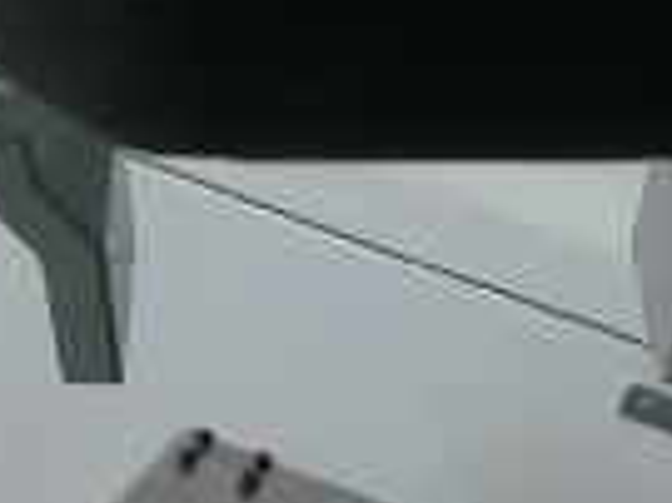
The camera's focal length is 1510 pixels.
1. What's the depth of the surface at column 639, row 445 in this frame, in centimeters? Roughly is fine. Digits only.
115
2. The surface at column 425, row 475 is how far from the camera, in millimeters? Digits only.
1194
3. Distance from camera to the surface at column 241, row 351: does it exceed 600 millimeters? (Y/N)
Y
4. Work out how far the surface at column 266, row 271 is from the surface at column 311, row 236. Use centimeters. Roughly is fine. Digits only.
5
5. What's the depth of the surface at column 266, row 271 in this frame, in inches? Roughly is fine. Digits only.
46
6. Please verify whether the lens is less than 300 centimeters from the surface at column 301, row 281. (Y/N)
Y
